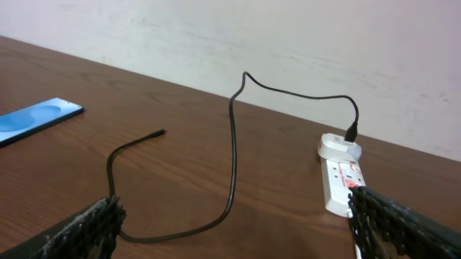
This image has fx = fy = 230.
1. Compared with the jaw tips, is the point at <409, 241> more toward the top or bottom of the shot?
bottom
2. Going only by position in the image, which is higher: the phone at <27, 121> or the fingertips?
the phone at <27, 121>
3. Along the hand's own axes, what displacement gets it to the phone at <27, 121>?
335mm to the left, then 77mm down, then 280mm forward
